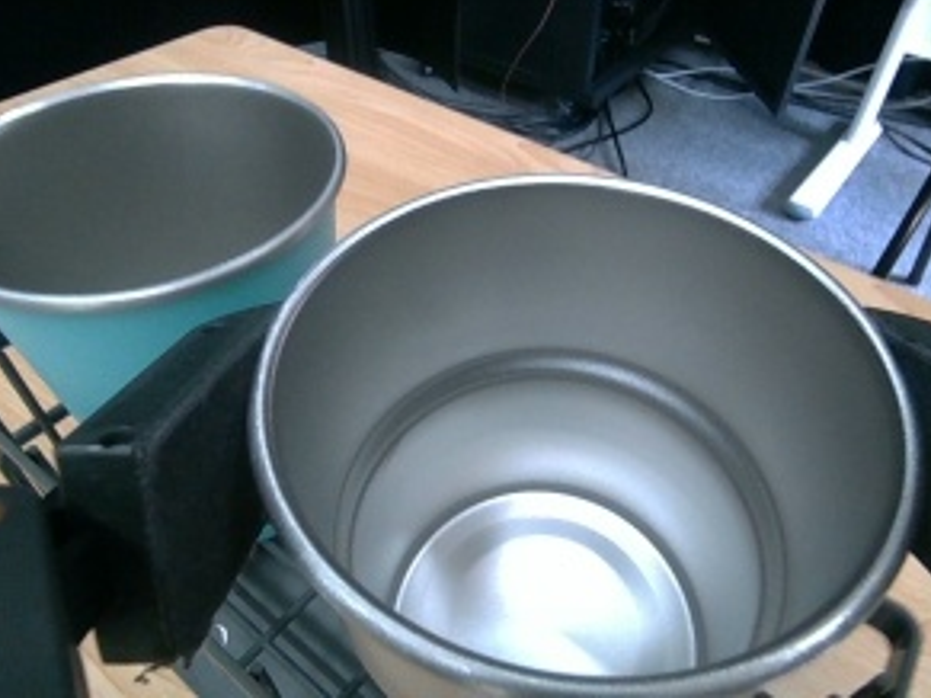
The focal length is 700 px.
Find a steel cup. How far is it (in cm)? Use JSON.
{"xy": [587, 443], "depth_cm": 12.6}
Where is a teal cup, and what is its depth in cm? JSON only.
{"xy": [129, 257], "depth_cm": 18.9}
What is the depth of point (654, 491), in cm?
12.3
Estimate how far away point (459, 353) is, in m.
0.114
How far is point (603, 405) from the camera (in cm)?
12.2
